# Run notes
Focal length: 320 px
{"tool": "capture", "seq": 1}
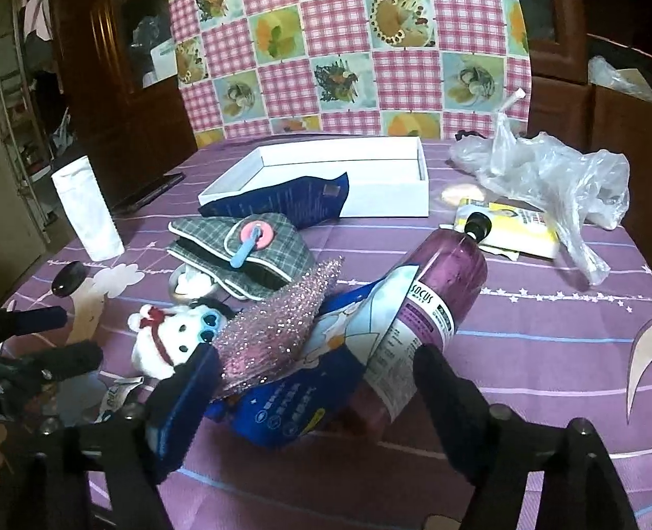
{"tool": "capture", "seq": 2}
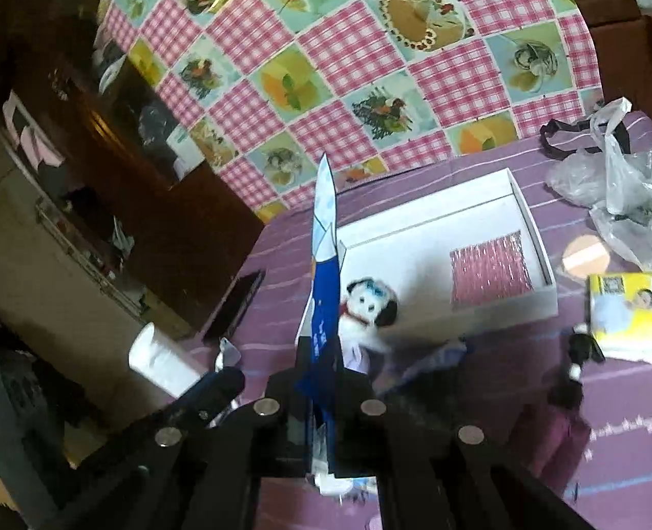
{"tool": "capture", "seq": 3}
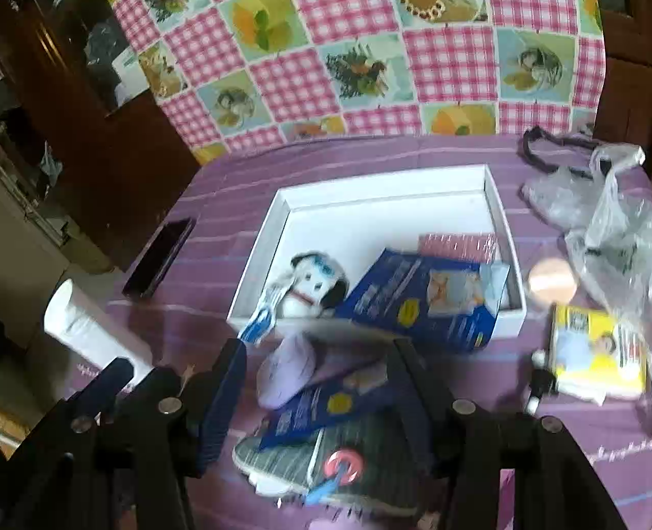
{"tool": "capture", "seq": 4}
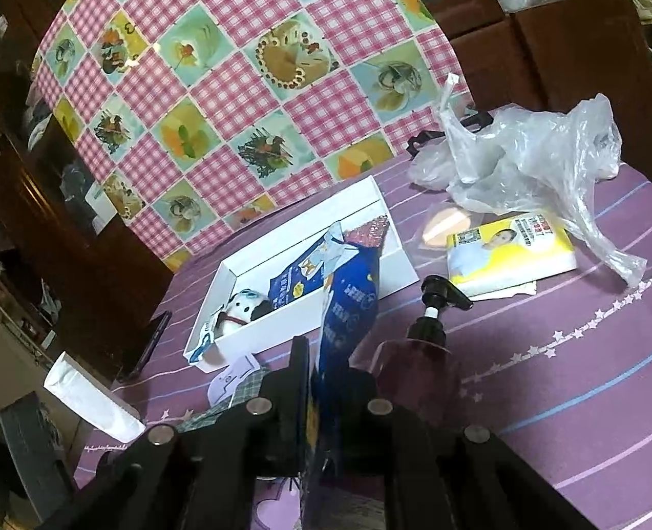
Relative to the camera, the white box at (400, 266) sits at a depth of 26 cm.
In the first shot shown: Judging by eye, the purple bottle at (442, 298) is 15 cm from the camera.
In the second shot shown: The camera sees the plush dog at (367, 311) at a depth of 32 cm.
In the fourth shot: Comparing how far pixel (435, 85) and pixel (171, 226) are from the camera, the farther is pixel (171, 226).
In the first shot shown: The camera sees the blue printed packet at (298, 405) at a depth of 10 cm.
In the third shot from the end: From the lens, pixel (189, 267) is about 112 cm away.
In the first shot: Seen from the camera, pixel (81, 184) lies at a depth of 29 cm.
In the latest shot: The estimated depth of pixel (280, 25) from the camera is 38 cm.
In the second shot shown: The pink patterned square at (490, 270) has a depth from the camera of 29 cm.
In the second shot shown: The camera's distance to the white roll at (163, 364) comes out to 32 cm.
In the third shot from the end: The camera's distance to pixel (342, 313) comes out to 33 cm.
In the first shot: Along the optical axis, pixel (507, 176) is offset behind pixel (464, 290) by 14 cm.
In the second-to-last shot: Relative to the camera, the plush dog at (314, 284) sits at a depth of 30 cm.
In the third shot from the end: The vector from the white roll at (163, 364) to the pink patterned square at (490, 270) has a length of 38 cm.
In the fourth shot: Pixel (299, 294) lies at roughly 33 cm from the camera.
